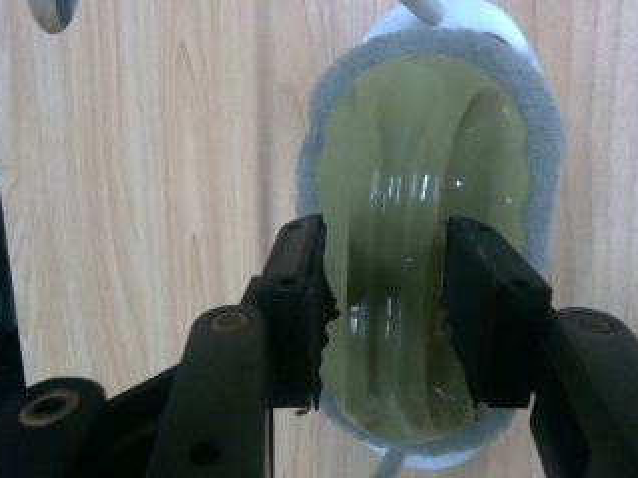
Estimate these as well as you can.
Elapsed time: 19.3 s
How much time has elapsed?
19.3 s
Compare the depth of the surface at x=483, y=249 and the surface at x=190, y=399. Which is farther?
I'd go with the surface at x=483, y=249.
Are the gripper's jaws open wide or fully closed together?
The jaws are apart, with a gap between them.
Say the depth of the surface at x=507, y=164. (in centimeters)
Roughly 10.9 centimeters from the viewpoint.
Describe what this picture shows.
A black gripper is positioned over a scrubber with a glossy olive-green top and a grey spongy edge, above a light wood-grain surface.
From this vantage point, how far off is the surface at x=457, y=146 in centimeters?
That's 10.5 centimeters.
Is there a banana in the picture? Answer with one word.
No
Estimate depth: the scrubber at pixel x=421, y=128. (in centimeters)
The depth is 9.7 centimeters.
